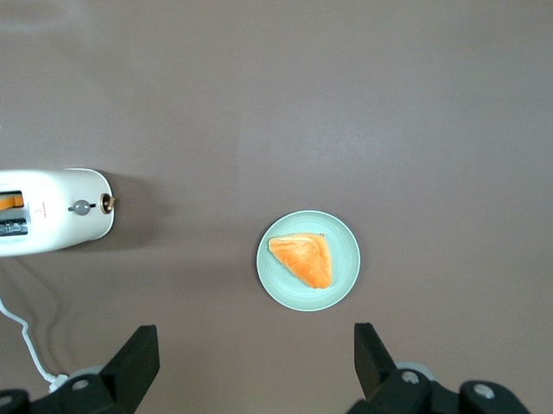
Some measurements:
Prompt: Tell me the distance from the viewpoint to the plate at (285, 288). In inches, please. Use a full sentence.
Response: The plate at (285, 288) appears at a camera distance of 25.8 in.

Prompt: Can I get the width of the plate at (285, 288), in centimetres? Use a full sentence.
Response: The true width of the plate at (285, 288) is 20.0 cm.

